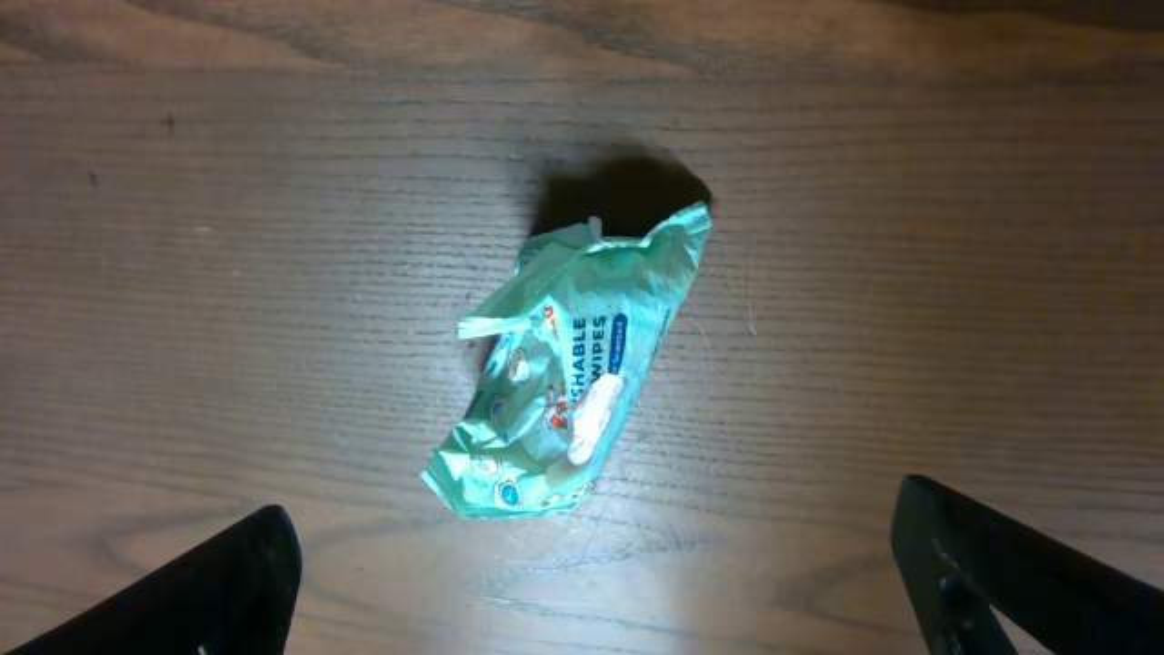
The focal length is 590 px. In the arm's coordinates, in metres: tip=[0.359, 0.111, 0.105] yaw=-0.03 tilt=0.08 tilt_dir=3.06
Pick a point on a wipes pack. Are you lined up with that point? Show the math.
Wipes pack: pixel (573, 372)
Where the gripper would land: (598, 347)
Offset right in the picture ≈ -0.007 m
Offset up in the picture ≈ -0.006 m
Picture right, in the arm's axes = (cos(yaw), sin(yaw)) = (cos(-0.03), sin(-0.03)) = (1.000, -0.030)
Picture up, in the arm's axes = (-sin(yaw), cos(yaw)) = (0.030, 1.000)
Move = offset right × picture right + offset up × picture up = -0.007 × (1.000, -0.030) + (-0.006) × (0.030, 1.000) = (-0.007, -0.006) m
New position = tip + move = (0.359, 0.111) + (-0.007, -0.006) = (0.352, 0.105) m
Distance to move = √((-0.007)² + (-0.006)²) = 0.009 m
Lined up (within 0.02 m)? 0.009 < 0.02, so yes
